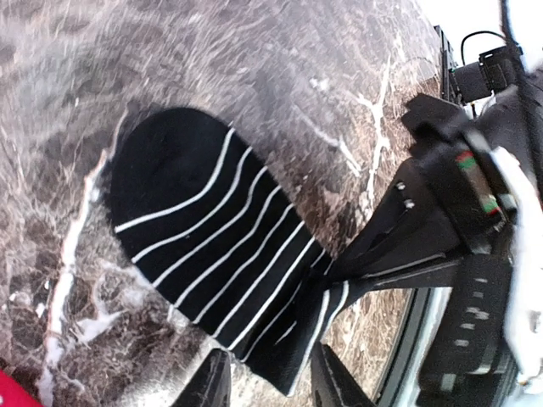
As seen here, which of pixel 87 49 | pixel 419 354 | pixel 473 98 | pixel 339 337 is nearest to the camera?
pixel 87 49

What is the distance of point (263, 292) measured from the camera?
136mm

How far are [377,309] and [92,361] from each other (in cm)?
18.5

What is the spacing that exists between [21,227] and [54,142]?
35mm

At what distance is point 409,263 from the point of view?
0.12 meters

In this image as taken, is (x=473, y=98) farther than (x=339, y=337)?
Yes

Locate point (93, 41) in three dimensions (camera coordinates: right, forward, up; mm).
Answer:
(-77, 101, 73)

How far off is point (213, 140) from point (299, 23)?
124 millimetres

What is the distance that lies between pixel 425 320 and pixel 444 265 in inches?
7.05

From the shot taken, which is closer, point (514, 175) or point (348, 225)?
point (514, 175)

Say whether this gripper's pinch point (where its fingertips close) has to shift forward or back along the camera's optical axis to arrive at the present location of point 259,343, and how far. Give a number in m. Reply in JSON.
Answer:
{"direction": "forward", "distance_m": 0.038}

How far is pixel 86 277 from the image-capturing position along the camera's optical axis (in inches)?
3.67

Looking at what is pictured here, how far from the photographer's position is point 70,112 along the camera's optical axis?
0.312 feet

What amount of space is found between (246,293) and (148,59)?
11.8 centimetres

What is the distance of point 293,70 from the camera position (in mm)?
171

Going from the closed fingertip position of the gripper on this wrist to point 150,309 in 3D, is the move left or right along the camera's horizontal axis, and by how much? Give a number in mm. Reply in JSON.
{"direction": "left", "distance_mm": 48}

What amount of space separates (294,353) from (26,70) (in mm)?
168

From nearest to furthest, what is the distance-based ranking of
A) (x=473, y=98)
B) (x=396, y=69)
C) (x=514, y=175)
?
(x=514, y=175) < (x=396, y=69) < (x=473, y=98)

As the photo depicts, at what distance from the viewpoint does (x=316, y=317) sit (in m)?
0.12

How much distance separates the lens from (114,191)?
0.340 feet

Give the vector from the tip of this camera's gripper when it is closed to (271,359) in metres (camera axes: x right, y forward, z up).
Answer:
(0.001, 0.031, -0.019)

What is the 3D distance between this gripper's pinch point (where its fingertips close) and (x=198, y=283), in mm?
45

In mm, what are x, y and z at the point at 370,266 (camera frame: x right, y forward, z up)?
(51, 131, -30)

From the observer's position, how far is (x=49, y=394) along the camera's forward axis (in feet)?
0.24

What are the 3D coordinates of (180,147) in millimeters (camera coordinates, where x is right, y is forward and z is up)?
(-37, 122, 25)

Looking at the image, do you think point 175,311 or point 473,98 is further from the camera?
point 473,98

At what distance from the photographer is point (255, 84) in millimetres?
152
